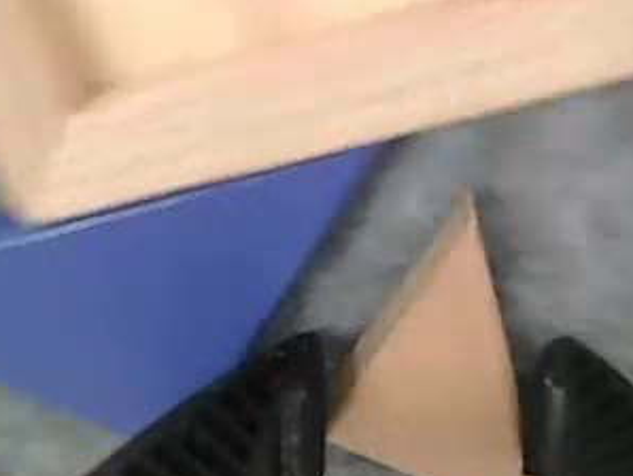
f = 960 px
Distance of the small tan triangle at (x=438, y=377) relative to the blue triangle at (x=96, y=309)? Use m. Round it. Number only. 0.04
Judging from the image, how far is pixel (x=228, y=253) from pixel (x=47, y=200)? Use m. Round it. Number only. 0.02
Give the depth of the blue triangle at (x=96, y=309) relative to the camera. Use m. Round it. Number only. 0.11
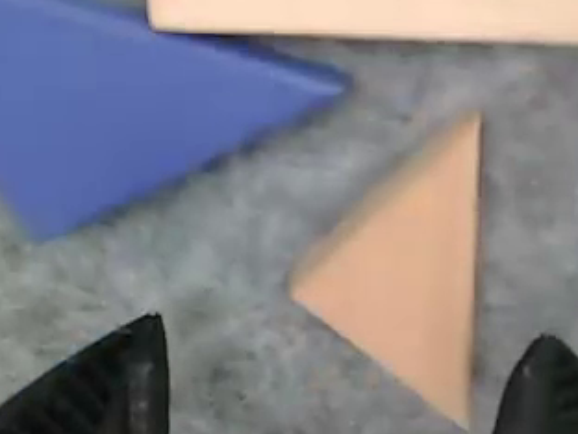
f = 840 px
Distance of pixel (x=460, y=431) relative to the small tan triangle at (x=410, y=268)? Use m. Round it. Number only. 0.04
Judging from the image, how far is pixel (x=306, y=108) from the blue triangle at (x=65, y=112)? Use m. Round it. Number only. 0.03
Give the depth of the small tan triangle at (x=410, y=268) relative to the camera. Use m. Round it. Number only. 0.13
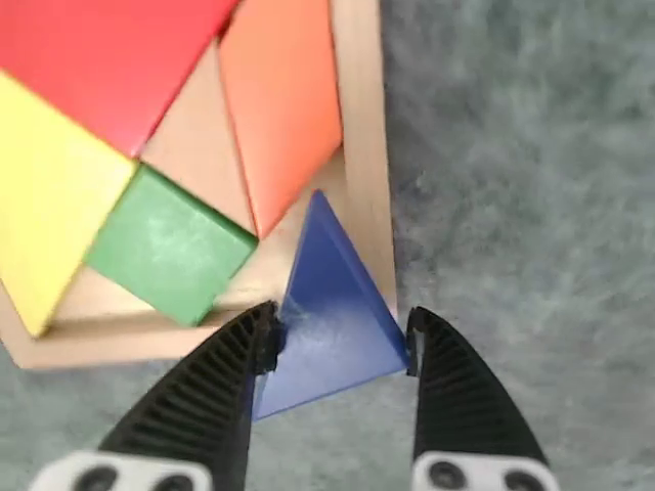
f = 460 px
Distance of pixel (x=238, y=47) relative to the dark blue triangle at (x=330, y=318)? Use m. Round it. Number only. 0.07
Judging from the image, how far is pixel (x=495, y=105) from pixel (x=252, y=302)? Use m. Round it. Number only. 0.09
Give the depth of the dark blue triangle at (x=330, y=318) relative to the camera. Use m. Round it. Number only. 0.12
